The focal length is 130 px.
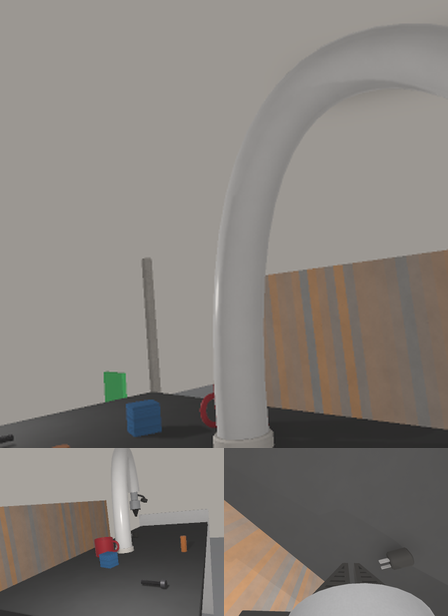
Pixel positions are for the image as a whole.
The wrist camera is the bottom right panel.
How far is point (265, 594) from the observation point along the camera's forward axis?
0.53 meters

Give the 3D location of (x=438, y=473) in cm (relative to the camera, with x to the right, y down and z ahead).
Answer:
(15.2, -8.6, 19.6)

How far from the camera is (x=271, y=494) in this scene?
218 millimetres

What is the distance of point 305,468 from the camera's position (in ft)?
0.65

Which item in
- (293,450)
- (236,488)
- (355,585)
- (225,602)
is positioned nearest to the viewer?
(355,585)

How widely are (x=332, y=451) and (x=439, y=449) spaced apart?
0.484ft

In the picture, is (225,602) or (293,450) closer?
(293,450)

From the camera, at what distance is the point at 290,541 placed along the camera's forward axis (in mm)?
253

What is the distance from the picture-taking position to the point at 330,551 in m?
0.26

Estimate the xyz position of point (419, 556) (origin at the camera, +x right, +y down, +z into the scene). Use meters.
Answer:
(0.160, 0.047, 0.257)

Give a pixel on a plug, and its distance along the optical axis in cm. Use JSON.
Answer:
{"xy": [398, 559], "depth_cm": 22.4}

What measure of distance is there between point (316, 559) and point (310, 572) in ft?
1.96

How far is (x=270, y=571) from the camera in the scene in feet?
2.00

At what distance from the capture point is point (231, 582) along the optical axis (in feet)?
1.52

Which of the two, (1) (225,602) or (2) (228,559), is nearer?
(1) (225,602)

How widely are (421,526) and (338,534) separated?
14.6 cm

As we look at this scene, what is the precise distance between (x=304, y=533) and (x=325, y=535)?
3.9cm

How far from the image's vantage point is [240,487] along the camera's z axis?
0.702 feet
